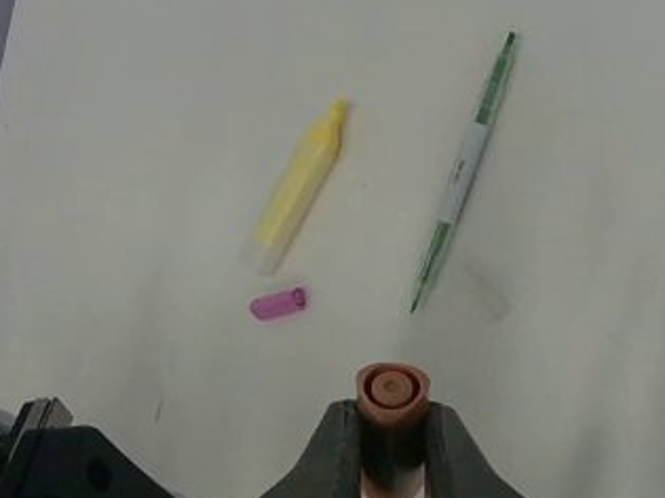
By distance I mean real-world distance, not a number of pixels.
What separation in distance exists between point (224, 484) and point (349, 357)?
111mm

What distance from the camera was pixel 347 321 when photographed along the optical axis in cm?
42.2

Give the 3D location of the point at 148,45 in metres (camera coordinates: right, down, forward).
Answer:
(-0.120, -0.133, 0.572)

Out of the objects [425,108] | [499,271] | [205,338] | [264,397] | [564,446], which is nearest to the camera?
[564,446]

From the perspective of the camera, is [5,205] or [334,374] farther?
[5,205]

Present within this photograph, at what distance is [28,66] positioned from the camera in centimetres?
66.8

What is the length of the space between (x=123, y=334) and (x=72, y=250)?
3.45 inches

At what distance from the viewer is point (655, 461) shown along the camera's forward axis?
0.310 metres

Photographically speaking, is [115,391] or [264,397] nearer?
[264,397]

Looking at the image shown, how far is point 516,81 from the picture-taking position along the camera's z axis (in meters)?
0.383

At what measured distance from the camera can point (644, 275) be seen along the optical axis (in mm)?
326

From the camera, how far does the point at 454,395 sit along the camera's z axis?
1.224 ft

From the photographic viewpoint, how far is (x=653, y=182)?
33.2cm

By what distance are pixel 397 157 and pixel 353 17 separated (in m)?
0.088

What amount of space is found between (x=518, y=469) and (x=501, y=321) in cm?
6.6

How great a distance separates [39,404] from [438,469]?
13.2cm

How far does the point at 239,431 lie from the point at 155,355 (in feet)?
0.288

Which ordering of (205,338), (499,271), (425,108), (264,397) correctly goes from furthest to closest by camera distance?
1. (205,338)
2. (264,397)
3. (425,108)
4. (499,271)

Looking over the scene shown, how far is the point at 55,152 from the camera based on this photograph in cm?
62.4

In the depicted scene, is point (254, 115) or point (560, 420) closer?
point (560, 420)

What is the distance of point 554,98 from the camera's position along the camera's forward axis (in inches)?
14.50

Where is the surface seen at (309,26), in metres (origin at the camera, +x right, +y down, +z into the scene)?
(-0.012, -0.123, 0.476)

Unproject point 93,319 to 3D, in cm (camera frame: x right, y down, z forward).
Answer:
(-15.7, 4.8, 56.1)
